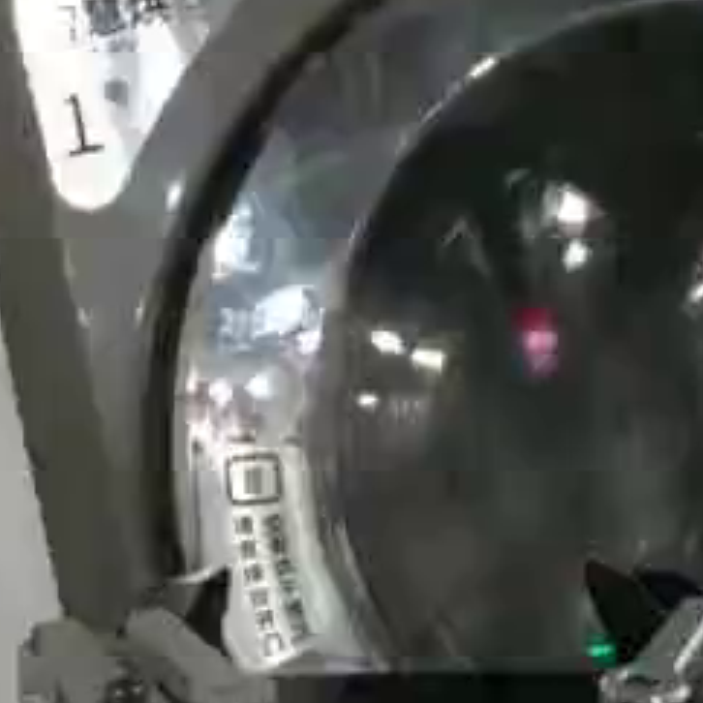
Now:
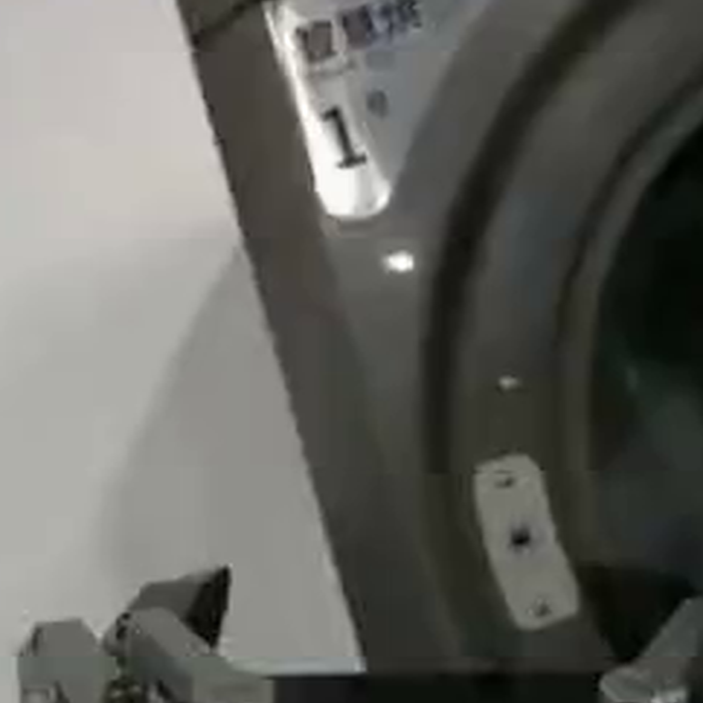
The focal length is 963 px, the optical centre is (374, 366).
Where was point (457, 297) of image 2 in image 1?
[185, 300]
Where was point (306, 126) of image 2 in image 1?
[44, 110]
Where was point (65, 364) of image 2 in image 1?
out of view
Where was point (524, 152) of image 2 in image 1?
[263, 156]
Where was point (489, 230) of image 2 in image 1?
[223, 232]
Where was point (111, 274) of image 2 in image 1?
out of view
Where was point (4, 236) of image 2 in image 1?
out of view
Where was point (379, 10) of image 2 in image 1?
out of view
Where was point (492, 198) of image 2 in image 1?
[228, 200]
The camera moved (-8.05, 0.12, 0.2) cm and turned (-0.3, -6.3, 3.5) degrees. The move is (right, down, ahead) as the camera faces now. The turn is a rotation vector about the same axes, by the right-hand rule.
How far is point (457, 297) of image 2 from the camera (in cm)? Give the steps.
Same point in image 1: (185, 300)
Lens distortion: small
Corrected for the turn = (185, 300) rotated by (0.3, 6.3, -3.5) degrees = (289, 304)
Shift in x = 289 - 457 = -168 px
Pixels from centre = 289 - 374 = -85 px
Depth = (focal length * move right - pixels from centre * move ahead) / shift = (963 * (-8.05) - (-85) * 0.2) / (-168) = (-7752.15 - (-17)) / (-168) = -7735.15 / (-168) = 46.0 cm
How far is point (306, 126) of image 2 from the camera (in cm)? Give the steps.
Same point in image 1: (44, 110)
Lens distortion: small
Corrected for the turn = (44, 110) rotated by (0.3, 6.3, -3.5) degrees = (144, 130)
Shift in x = 144 - 306 = -162 px
Pixels from centre = 144 - 374 = -230 px
Depth = (focal length * move right - pixels from centre * move ahead) / shift = (963 * (-8.05) - (-230) * 0.2) / (-162) = (-7752.15 - (-46)) / (-162) = -7706.15 / (-162) = 47.6 cm
